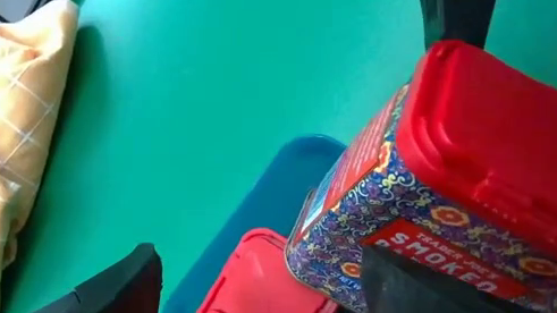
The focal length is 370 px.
On the horizontal axis of the image, the gripper is positioned relative to the lid @ (501,133) on the left.
Considering only the image's vertical axis, the way the lid @ (501,133) lies from the patterned label @ (449,216) is up.
From the camera's view, the hand is located, with respect to the patterned label @ (449,216), on the left.
